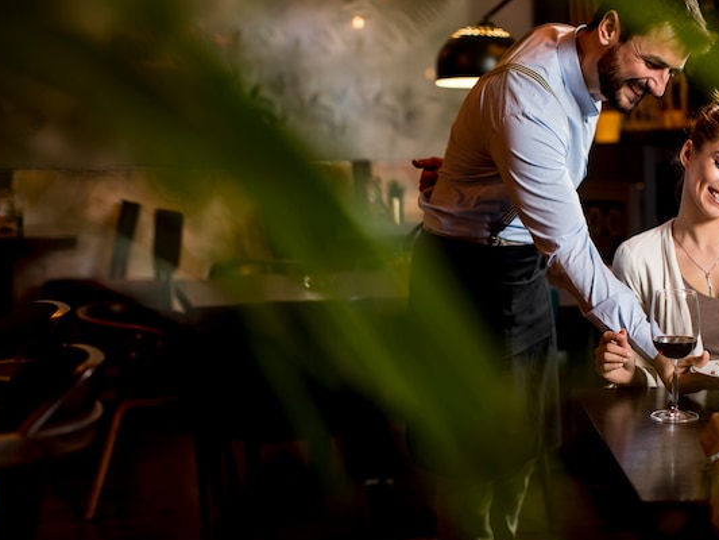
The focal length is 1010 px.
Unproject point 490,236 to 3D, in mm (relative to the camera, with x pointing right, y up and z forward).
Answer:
(267, 68, 2049)

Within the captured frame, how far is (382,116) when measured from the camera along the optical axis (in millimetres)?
6127

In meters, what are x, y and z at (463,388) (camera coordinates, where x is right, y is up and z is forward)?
(0.03, -0.04, 0.30)

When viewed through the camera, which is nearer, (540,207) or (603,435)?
(603,435)

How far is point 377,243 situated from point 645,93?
1.53 metres

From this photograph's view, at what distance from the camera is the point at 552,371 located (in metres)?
2.29

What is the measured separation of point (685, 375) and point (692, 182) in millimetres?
733

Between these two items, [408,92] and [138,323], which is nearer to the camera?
[138,323]

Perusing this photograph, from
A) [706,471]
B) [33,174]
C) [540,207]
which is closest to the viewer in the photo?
[33,174]

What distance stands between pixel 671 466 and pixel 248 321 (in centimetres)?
114

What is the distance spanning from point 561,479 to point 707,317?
5.69ft

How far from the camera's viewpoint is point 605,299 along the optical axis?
1.69 m

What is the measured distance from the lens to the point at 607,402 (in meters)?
1.66

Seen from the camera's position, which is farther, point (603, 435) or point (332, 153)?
point (603, 435)

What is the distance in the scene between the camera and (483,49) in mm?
4242

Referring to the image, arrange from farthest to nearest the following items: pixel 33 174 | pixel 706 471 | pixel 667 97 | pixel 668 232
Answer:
pixel 667 97 > pixel 668 232 > pixel 706 471 > pixel 33 174

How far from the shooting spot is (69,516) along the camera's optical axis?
334 centimetres

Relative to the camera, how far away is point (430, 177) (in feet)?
7.16

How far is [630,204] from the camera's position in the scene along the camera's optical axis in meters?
5.24

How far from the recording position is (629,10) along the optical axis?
0.77 ft

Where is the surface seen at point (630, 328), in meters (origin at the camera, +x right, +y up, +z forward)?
(0.45, -0.10, 1.66)

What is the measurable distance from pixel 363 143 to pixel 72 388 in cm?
97

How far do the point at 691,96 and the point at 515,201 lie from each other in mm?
623
